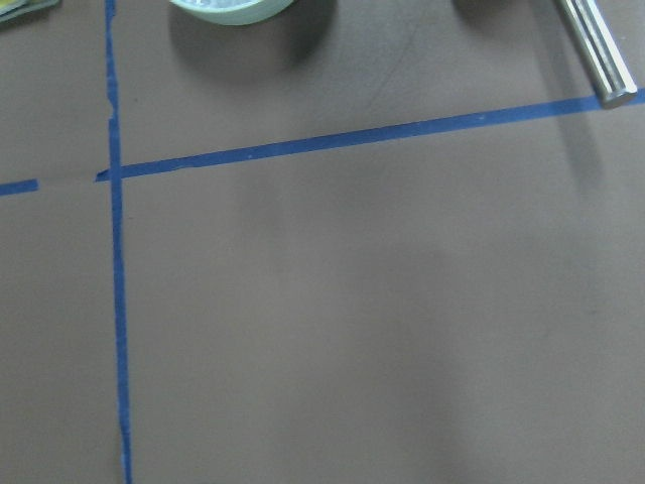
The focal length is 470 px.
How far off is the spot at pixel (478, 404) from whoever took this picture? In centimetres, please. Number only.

31.5

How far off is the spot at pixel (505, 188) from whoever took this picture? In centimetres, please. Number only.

32.1

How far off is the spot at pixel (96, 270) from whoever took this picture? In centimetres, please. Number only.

37.3

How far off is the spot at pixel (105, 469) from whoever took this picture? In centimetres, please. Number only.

36.1

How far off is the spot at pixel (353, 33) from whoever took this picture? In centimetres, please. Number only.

34.7

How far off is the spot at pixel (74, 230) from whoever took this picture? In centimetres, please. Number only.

37.9

